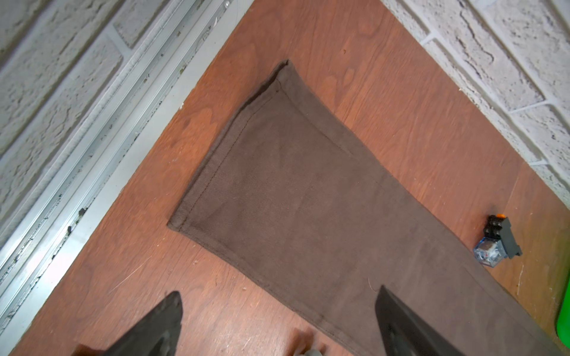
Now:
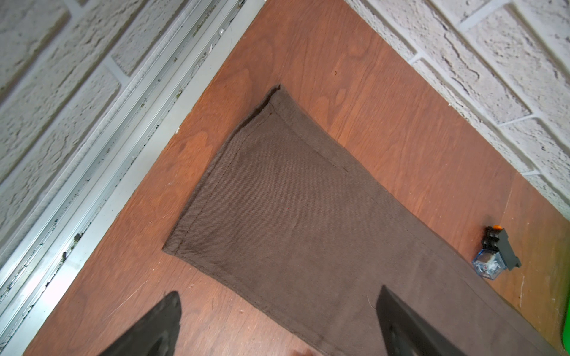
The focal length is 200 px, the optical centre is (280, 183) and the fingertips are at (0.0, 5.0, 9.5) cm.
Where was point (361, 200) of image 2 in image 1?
[366, 184]
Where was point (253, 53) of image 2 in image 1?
[260, 27]
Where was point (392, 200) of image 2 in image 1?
[397, 185]
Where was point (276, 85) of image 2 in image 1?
[284, 61]
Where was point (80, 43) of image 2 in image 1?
[81, 7]
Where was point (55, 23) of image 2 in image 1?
out of view
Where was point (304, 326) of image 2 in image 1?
[305, 305]
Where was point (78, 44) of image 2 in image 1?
[79, 8]
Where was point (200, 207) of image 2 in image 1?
[204, 184]
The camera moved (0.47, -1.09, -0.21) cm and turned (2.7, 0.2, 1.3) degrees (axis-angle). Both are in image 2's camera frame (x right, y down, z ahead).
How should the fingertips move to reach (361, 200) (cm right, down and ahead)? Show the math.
In image 1: (366, 184)
Lens distortion: small
Without the rotation = (366, 184) rotated by (-2.7, -0.2, -1.3) degrees = (365, 191)
Shift in y = 191 - 200 = -9 px, too small to triangulate
Depth: about 28.4 cm
Right of the camera = (x - centre x) * depth / focal length = (361 - 280) * 28.4 / 200 = 11.5 cm
Down from the camera = (y - centre y) * depth / focal length = (200 - 183) * 28.4 / 200 = 2.4 cm
Offset = (right, down, depth) - fingertips = (11.5, 2.4, 28.4) - (0.0, 5.0, 9.5) = (11.5, -2.6, 18.9) cm
Between the fingers? no
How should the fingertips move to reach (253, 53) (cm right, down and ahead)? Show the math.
In image 1: (260, 27)
Lens distortion: small, but non-square pixels can throw off triangulation
Depth: about 25.6 cm
Right of the camera: about -3.5 cm
Down from the camera: about -15.6 cm
Offset = (right, down, depth) - fingertips = (-3.5, -15.6, 25.6) - (0.0, 5.0, 9.5) = (-3.5, -20.6, 16.1) cm
Between the fingers? no
